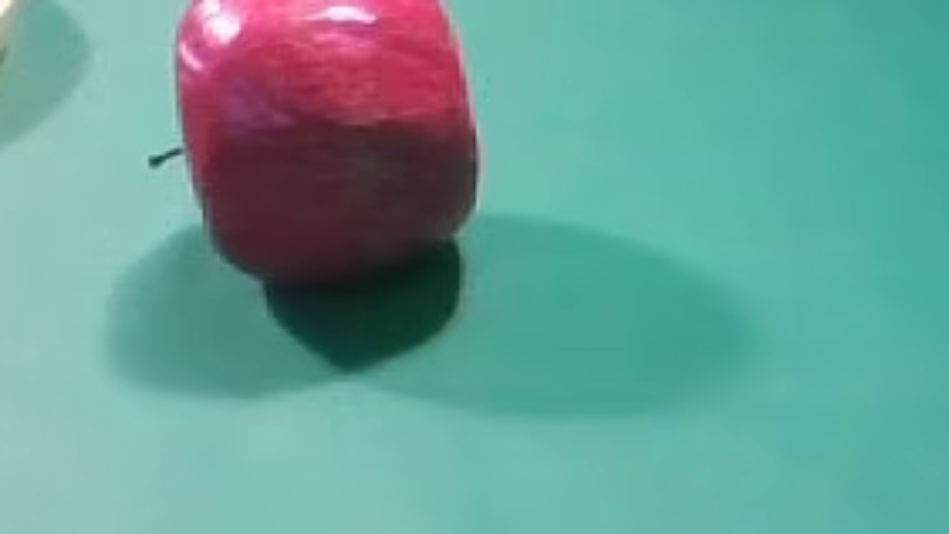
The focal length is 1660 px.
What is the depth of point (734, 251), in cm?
44.7
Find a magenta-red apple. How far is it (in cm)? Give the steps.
Location: (325, 99)
Opposite edges: (187, 141), (467, 94)
Apparent size = √((467 - 187)² + (141 - 94)²) = 284 px
Physical size ≈ 6.6 cm
Depth = focal length × physical size / apparent size = 1660 × 6.6 / 284 = 38.6 cm
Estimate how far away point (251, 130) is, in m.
0.380
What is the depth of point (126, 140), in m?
0.494
